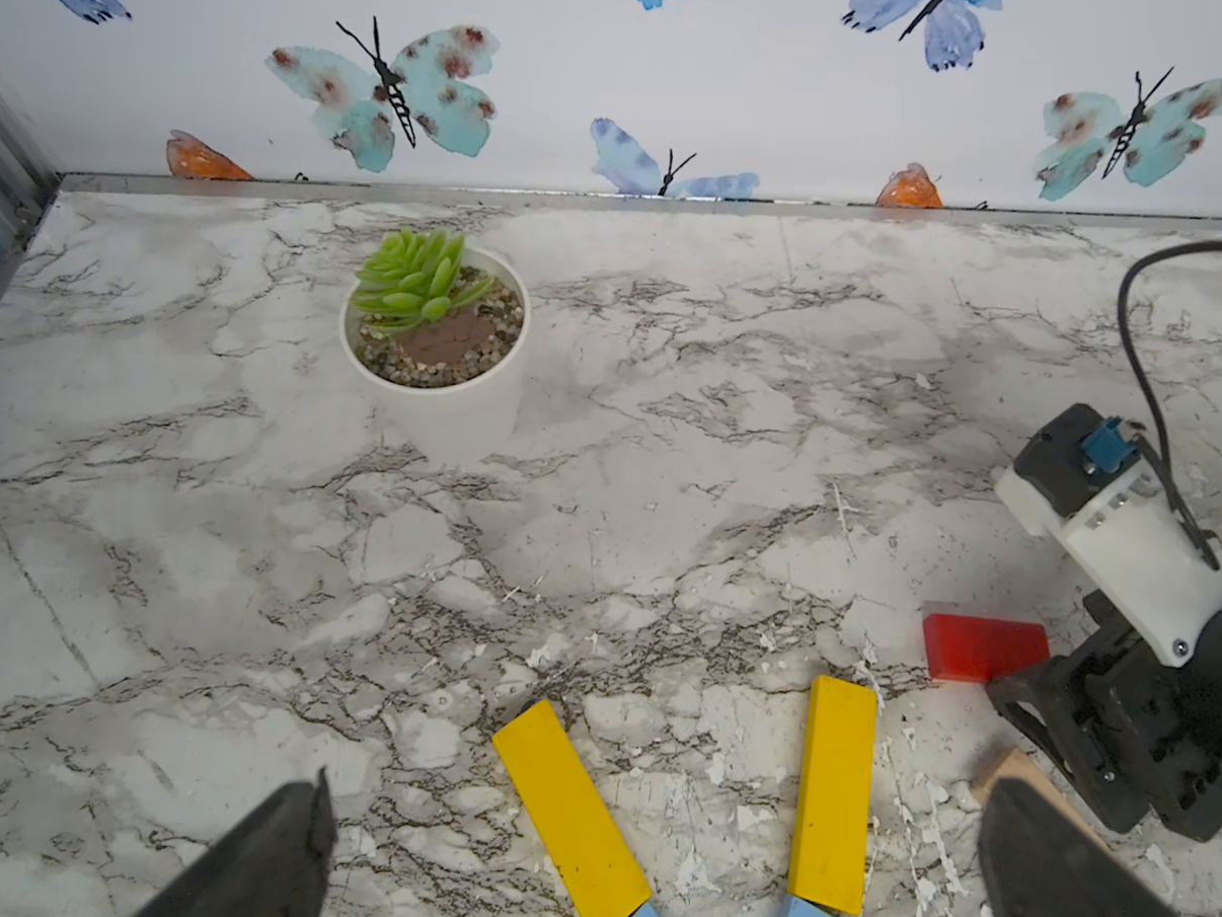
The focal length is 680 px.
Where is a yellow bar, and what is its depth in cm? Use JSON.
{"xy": [587, 846], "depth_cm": 29.6}
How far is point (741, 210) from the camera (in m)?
0.523
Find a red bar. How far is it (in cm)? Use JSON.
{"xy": [979, 647], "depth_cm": 35.9}
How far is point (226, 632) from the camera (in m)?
0.338
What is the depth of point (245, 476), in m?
0.377
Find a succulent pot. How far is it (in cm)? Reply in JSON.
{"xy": [459, 419], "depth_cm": 34.9}
